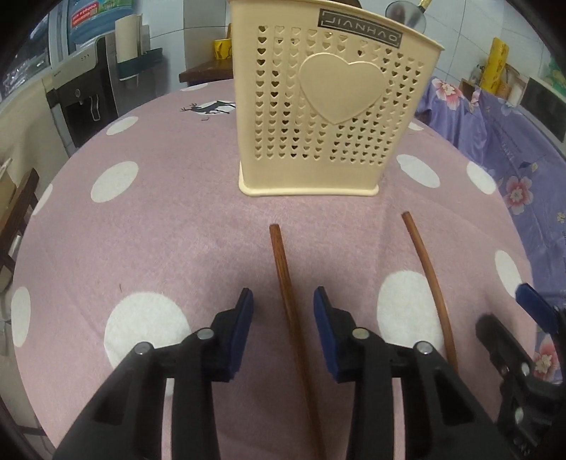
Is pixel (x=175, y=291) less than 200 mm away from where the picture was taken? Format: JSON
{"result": true}
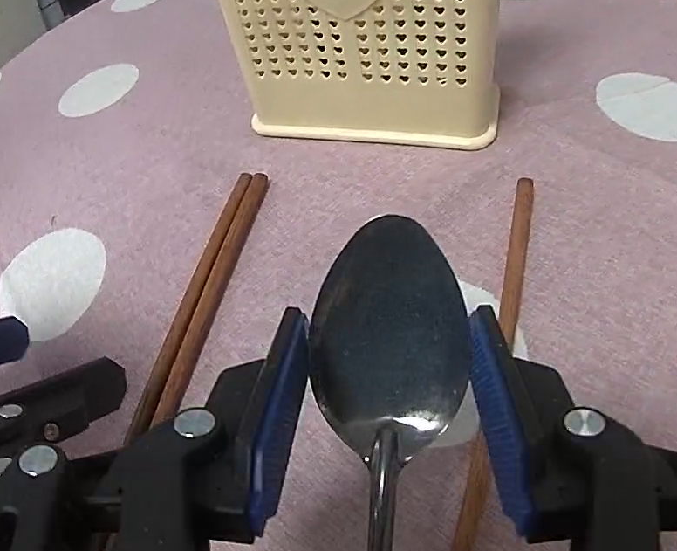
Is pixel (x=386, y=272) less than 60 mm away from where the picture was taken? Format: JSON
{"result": false}
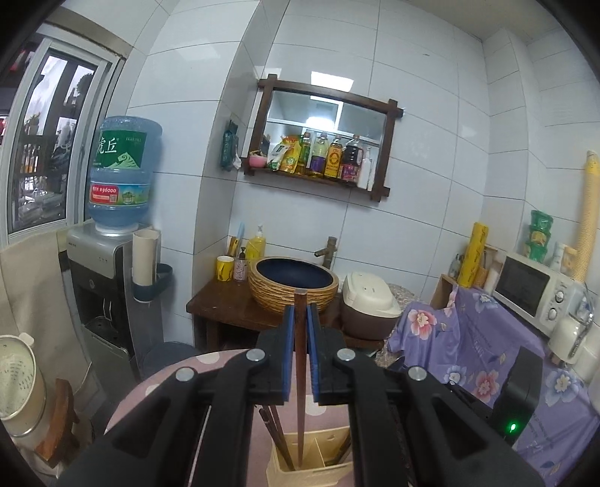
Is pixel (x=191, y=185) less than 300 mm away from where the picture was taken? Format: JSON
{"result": false}
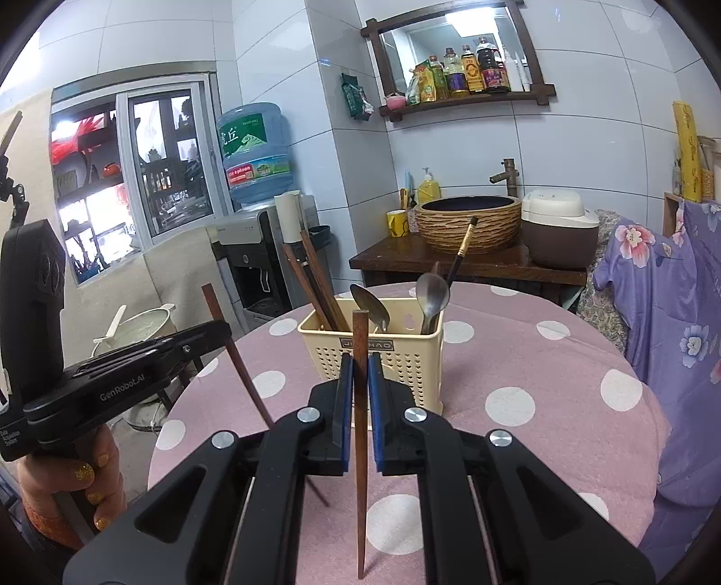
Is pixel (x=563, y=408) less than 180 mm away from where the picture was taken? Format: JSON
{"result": false}
